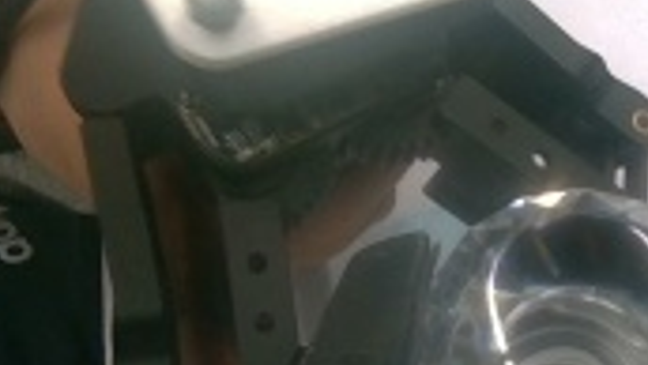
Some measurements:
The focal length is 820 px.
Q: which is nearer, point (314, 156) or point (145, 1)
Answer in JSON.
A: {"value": "point (145, 1)"}
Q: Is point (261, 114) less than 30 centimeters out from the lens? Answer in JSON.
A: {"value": true}
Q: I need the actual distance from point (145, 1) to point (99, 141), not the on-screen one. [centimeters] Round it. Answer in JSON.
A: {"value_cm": 4}
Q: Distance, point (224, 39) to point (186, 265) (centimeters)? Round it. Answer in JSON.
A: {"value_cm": 6}
